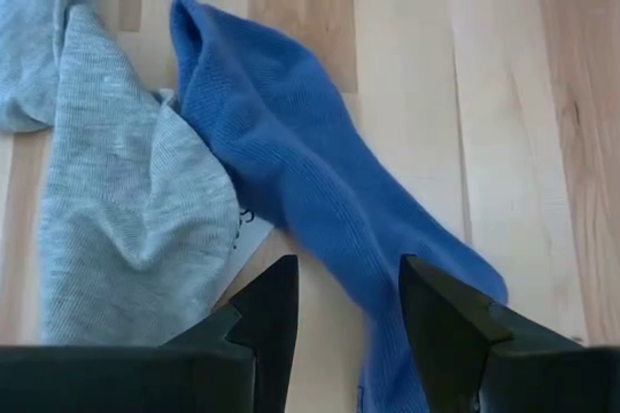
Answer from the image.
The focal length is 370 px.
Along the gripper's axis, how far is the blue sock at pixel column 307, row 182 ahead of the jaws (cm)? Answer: 2.1 centimetres
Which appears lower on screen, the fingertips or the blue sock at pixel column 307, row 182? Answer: the fingertips
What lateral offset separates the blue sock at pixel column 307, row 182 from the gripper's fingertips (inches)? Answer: 0.5 inches left
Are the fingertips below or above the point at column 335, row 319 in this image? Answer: above
